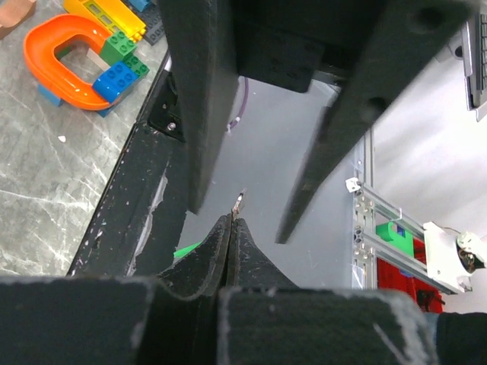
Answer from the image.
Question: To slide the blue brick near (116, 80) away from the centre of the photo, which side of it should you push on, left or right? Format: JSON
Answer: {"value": "right"}

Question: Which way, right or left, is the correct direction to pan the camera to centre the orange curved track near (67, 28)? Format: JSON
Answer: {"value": "left"}

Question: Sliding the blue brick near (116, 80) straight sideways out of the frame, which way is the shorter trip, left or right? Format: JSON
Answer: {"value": "left"}

